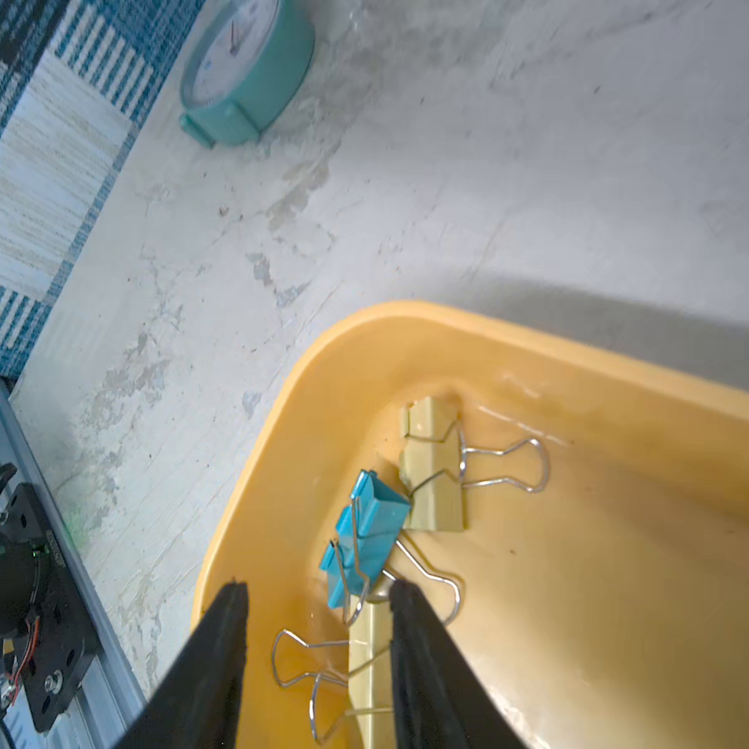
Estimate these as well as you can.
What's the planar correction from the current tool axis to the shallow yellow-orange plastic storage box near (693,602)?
You'd move 11.9cm right and 3.3cm down.
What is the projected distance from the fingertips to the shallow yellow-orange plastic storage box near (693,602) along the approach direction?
Close to 2.7cm.
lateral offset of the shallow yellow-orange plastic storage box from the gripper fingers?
Just about 11.9cm right.
